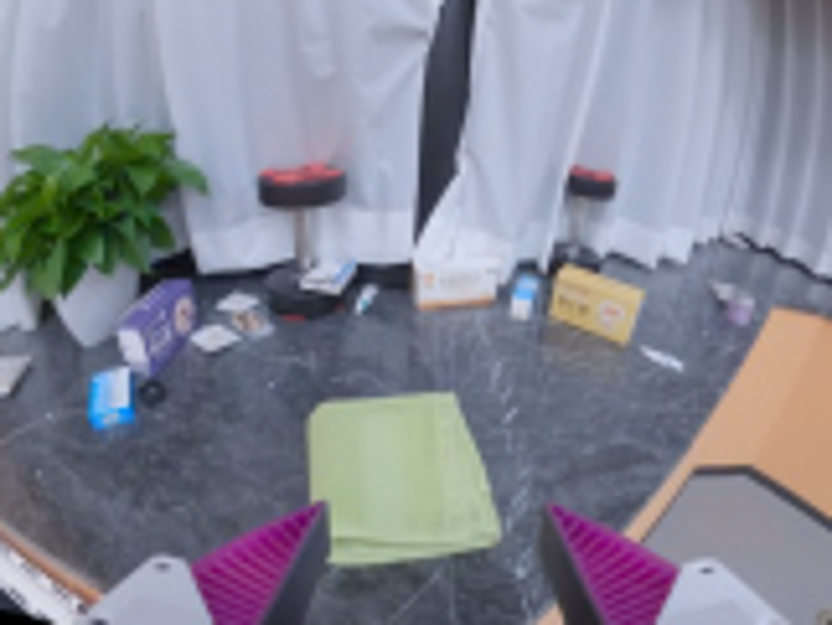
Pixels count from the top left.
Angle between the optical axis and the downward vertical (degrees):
61
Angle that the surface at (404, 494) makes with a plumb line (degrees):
86
